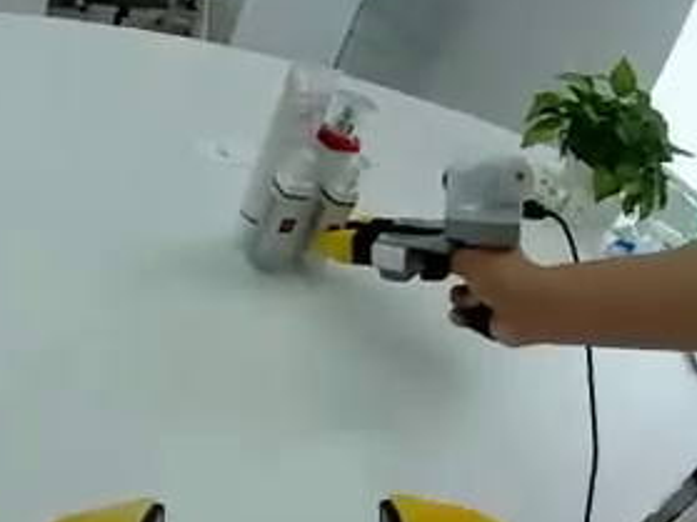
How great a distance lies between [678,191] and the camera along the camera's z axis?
216.1cm

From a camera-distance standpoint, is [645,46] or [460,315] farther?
[645,46]

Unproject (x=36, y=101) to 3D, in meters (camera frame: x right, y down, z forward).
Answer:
(-0.382, -0.203, 0.552)

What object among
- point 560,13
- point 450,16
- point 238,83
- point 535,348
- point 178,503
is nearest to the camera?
point 178,503

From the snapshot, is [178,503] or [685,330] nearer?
[178,503]

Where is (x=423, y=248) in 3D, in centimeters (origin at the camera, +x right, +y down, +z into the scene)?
(6.1, -1.0, 42.8)

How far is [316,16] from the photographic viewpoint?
2.77 m

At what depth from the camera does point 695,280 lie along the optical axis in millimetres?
328

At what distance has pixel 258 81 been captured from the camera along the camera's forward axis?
0.97 meters

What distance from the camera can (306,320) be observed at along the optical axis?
1.448ft

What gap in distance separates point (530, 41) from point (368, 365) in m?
2.86

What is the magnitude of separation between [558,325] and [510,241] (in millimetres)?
78

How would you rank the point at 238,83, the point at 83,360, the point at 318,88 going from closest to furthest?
the point at 83,360 → the point at 318,88 → the point at 238,83

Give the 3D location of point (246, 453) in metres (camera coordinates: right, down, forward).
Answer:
(-0.061, 0.120, 0.310)

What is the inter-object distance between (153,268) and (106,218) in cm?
7.5

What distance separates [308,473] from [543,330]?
0.692ft

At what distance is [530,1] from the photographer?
106.38 inches

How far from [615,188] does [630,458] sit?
2.259 feet

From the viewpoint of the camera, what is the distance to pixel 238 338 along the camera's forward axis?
39.0cm

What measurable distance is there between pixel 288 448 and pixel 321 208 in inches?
8.56

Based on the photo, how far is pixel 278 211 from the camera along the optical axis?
17.59 inches

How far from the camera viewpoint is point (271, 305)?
0.44 m
